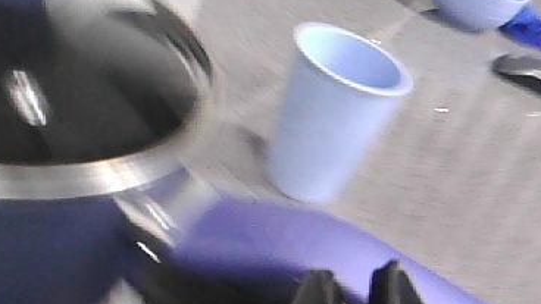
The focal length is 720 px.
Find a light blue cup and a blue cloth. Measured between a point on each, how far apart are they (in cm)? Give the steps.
Light blue cup: pixel (346, 87), depth ~ 45.6 cm
Blue cloth: pixel (528, 27), depth ~ 107.8 cm
Difference across the image ~ 28.5 cm
Depth difference = 107.8 - 45.6 = 62.2 cm
Total distance = sqrt(difference across the image**2 + depth difference**2) = sqrt(28.5**2 + 62.2**2) = 68.4 cm
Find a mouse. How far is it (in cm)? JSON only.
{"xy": [525, 71], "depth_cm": 88.7}
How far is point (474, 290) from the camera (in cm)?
50.7
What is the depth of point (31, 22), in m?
0.253
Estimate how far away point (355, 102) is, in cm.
46.3
